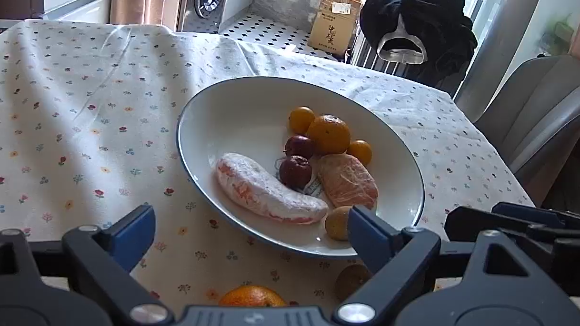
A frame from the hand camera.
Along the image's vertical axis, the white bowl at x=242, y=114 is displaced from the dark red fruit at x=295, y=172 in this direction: up.
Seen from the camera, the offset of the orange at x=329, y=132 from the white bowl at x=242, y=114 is 3.0 inches right, 0.6 inches down and 0.7 inches back.
